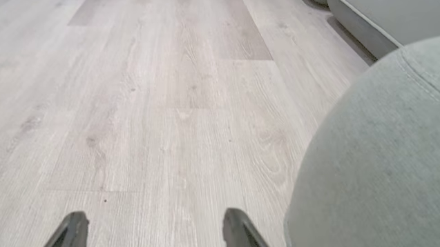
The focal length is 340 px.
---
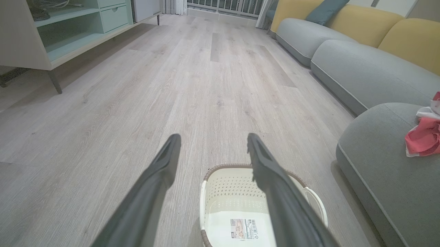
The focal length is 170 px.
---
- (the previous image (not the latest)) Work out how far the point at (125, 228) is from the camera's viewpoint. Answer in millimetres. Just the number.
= 545
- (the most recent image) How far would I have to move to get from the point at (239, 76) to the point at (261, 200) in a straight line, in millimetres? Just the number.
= 1081
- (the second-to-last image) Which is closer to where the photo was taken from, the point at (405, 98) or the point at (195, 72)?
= point at (405, 98)
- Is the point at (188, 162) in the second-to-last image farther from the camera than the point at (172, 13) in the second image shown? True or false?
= false
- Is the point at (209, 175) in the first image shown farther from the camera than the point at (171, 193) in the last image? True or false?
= true
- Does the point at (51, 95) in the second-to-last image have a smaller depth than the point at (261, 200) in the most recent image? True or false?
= false
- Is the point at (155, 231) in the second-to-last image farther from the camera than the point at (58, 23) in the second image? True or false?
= false
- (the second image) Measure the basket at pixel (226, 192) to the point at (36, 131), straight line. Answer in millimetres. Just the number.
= 832
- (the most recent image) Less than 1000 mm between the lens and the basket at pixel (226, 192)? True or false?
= true
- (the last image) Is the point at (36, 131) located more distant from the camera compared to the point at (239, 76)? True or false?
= false
